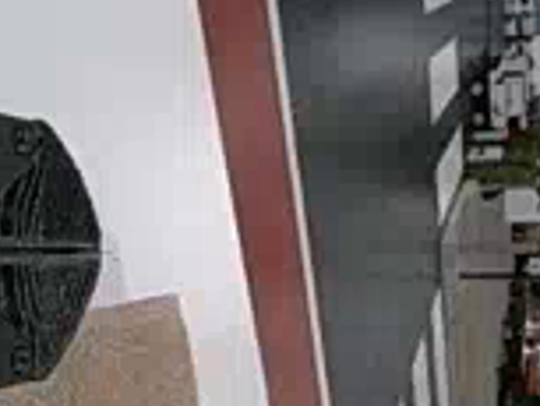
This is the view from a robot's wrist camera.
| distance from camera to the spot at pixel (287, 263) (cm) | 307.9 |
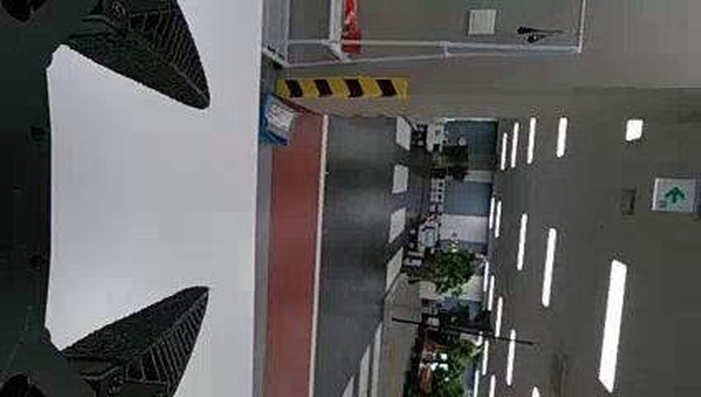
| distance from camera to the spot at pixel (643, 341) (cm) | 292.9 |
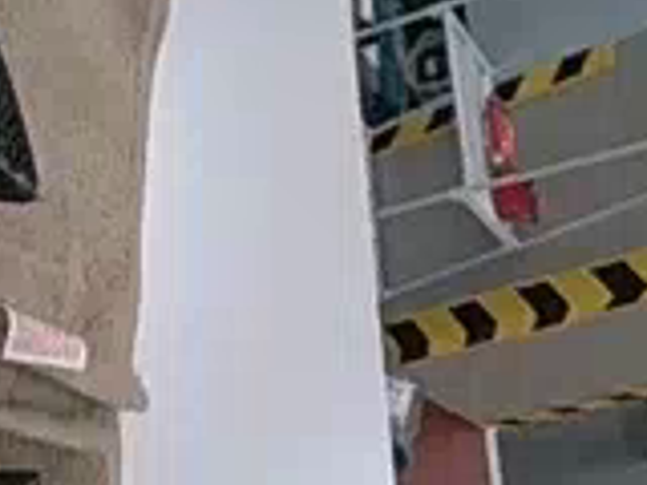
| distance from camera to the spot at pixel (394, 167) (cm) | 253.9 |
